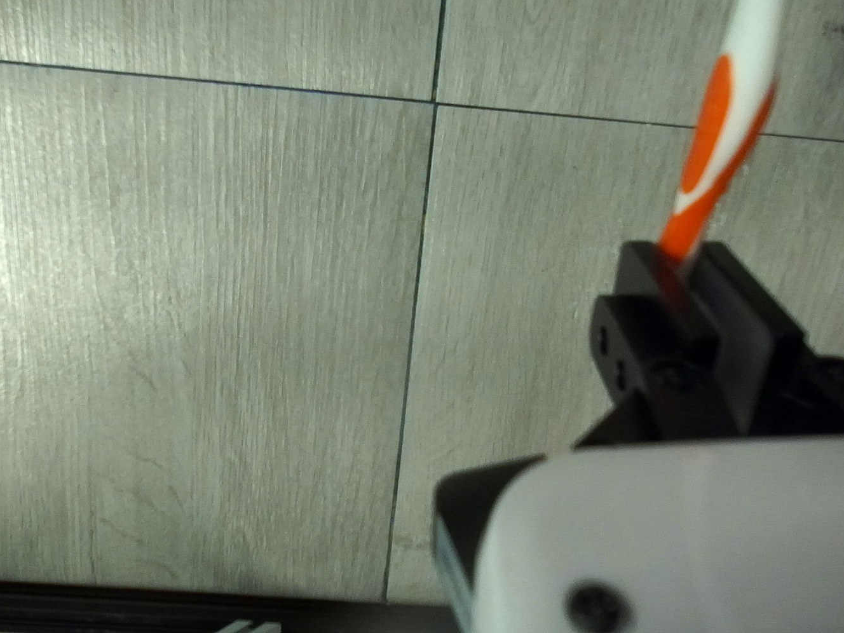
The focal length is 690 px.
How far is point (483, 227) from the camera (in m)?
0.345
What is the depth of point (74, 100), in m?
0.320
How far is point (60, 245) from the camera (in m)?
0.344
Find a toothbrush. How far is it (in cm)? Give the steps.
Position in the image: (740, 86)
Edges: (704, 99), (766, 118)
Size in the image = sqrt((766 - 704)**2 + (118 - 99)**2) = 65 px
Actual size ~ 1.1 cm
Depth = focal length * actual size / size in the image = 690 * 1.1 / 65 = 11.7 cm
